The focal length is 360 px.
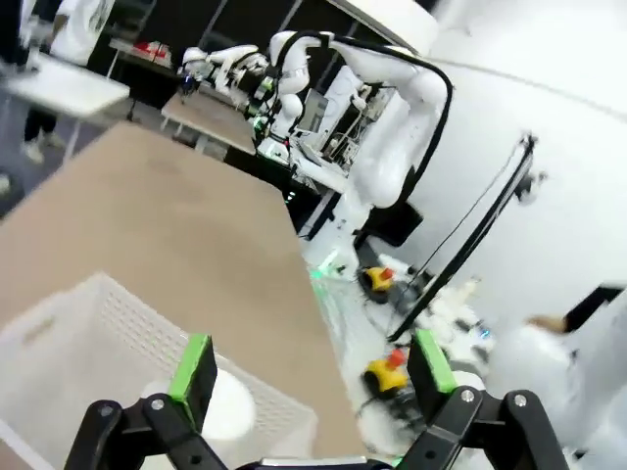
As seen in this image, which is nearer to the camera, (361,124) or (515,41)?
(515,41)

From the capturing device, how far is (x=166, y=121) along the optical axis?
404.0cm

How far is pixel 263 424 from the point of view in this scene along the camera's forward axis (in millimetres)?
371

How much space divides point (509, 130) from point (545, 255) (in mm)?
1361

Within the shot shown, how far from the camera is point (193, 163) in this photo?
0.991 meters

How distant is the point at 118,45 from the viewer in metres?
3.334

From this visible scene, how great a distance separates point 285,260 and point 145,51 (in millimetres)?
3993

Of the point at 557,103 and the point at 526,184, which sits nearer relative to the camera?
the point at 526,184

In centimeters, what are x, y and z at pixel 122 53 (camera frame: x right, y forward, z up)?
(-231.1, 347.7, 230.2)

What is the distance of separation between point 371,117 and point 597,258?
3.886 metres

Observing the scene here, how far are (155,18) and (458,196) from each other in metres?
4.182

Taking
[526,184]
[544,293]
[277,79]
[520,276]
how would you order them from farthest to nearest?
[520,276]
[544,293]
[526,184]
[277,79]

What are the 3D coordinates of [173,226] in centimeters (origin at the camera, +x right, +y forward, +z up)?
(-26.6, 64.9, 2.8)

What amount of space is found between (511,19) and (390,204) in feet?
12.974

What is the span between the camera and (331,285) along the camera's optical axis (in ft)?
3.712

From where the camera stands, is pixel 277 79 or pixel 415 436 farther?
pixel 277 79

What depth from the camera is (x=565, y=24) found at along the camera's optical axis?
246.9 centimetres

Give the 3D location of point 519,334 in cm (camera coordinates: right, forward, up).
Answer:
(32.3, 47.2, -14.4)

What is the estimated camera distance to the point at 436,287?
2.903 ft

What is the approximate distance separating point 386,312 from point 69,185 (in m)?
1.023

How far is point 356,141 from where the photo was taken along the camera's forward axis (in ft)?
17.446

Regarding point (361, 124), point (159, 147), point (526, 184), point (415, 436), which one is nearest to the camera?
point (415, 436)

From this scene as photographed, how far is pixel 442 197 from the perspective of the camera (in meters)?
3.583
